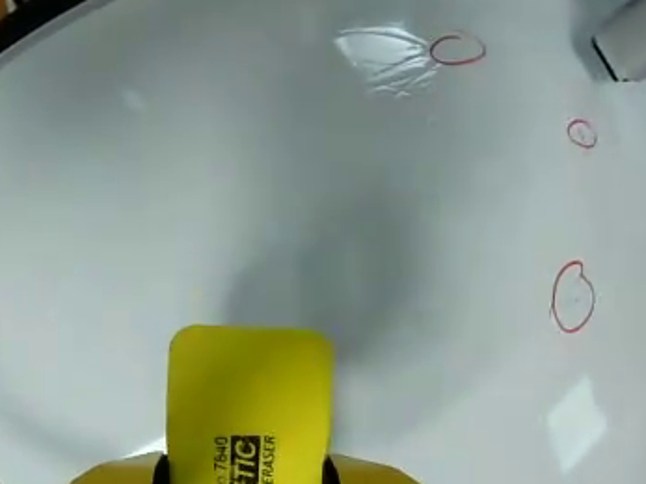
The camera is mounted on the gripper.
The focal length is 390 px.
Prompt: How long would a straight line from the point at (365, 419) to the point at (153, 477) be, in mm? Answer in a sentence.
Response: That's roughly 121 mm.

Prompt: Estimate the distance from the camera to the point at (365, 157). Use mm. Answer in a sentence.
Response: I'd say 199 mm.

Prompt: What's the z-distance of the point at (365, 419) from the camera, in mm? Tell me briefly.
Response: 173 mm from the camera.

